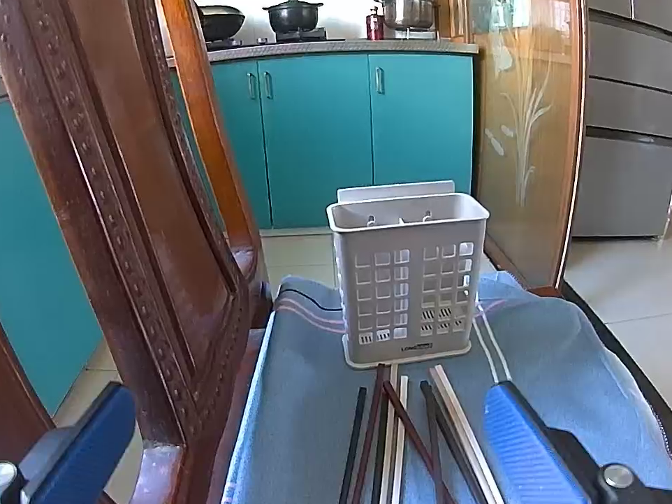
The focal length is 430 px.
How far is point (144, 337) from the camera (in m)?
0.24
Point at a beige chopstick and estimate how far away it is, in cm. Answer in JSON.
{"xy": [459, 422], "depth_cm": 35.0}
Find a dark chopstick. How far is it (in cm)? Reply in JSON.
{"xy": [355, 435], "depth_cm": 35.1}
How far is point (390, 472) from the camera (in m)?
0.31
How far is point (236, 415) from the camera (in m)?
0.39
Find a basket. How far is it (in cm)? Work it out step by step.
Pixel: (405, 242)
Endpoints: (339, 280), (479, 263)
Apparent size = sqrt((479 - 339)**2 + (280 - 263)**2) = 141 px
Actual size ~ 14.3 cm
Distance from the camera = focal length * actual size / apparent size = 430 * 14.3 / 141 = 43.6 cm
